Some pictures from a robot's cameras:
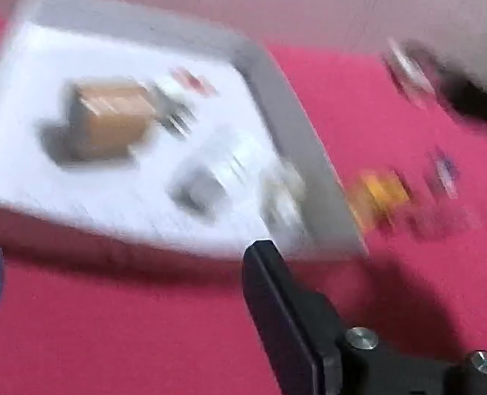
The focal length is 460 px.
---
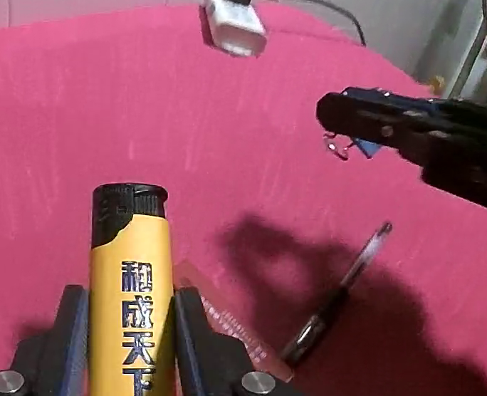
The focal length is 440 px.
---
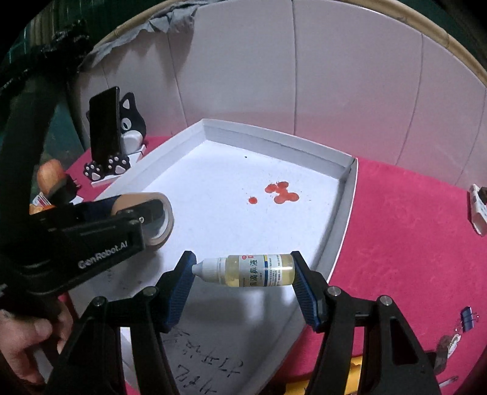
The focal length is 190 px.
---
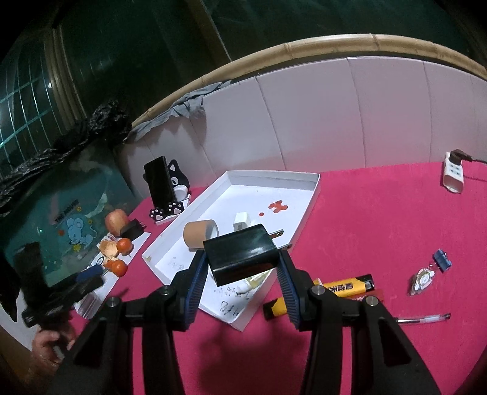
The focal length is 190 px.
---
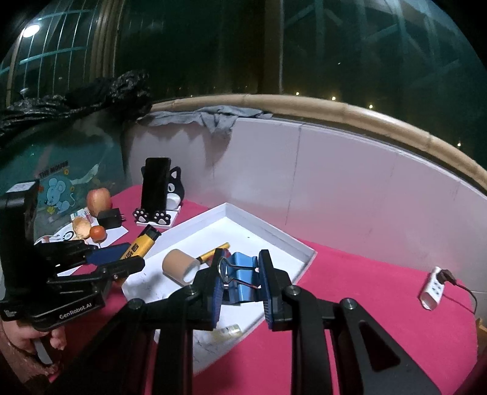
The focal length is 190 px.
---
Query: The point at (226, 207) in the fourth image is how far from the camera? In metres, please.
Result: ~0.426 m.
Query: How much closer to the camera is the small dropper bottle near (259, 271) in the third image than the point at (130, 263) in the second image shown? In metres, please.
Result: 0.022 m.
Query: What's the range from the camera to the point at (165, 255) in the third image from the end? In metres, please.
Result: ~0.174 m.
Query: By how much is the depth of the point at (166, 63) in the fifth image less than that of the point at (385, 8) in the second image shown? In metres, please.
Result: 0.479 m.
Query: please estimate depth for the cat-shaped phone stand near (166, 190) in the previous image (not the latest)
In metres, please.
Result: ~0.468 m.
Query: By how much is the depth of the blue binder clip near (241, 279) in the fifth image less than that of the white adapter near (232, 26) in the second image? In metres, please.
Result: 0.316 m.
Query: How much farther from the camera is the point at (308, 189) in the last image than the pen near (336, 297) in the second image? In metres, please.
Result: 0.120 m.
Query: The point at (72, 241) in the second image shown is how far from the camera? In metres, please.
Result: ~0.212 m.
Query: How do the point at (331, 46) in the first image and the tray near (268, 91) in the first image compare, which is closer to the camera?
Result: The tray near (268, 91) in the first image.
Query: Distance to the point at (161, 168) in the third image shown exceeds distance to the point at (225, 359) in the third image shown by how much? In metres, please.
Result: ~0.153 m.
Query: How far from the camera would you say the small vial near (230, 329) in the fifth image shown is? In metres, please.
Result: ~0.219 m.
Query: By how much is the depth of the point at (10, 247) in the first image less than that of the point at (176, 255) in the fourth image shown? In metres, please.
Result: 0.128 m.
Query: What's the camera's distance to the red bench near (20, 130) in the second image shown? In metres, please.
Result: ~0.254 m.
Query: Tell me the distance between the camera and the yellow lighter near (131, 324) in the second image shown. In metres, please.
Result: ~0.108 m.
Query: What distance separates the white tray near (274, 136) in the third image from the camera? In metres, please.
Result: ~0.246 m.
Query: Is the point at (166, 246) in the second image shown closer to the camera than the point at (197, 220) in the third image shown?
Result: Yes.
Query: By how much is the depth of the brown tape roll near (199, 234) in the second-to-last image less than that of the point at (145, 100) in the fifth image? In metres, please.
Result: 0.138 m.
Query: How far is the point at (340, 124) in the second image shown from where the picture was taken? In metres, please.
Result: ~0.198 m.
